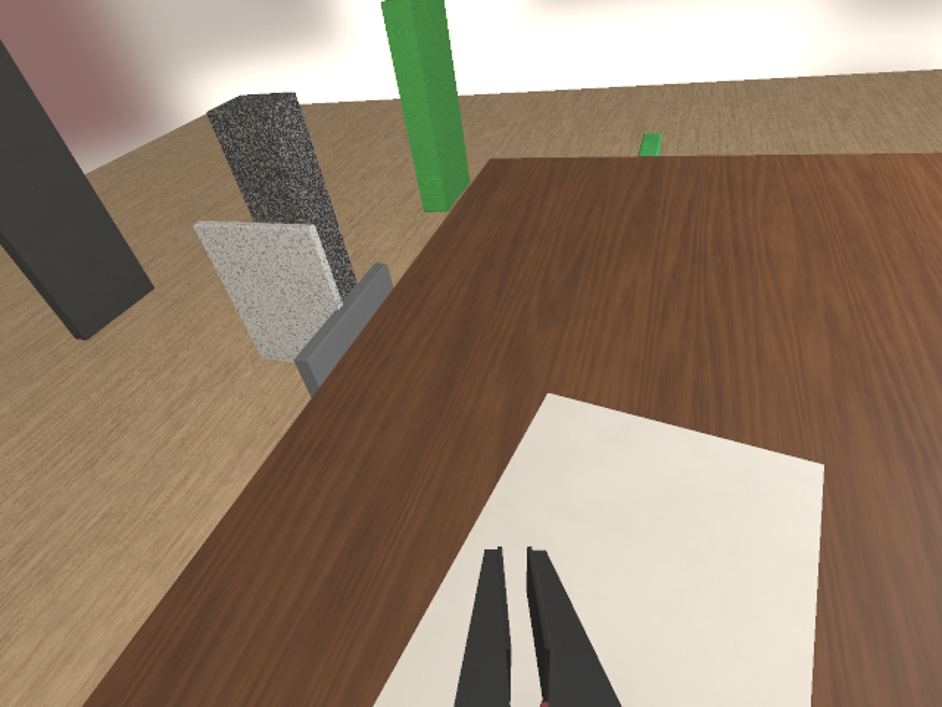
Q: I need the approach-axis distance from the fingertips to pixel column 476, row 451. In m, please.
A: That'd be 0.365 m.
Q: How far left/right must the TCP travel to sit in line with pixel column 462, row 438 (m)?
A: Approximately 0.021 m left.
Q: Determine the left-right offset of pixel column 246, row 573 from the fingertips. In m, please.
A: Should be 0.203 m left.
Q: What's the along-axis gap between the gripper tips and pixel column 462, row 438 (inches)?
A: About 15.1 in.
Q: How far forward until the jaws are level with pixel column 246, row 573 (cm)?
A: Approx. 28.0 cm.
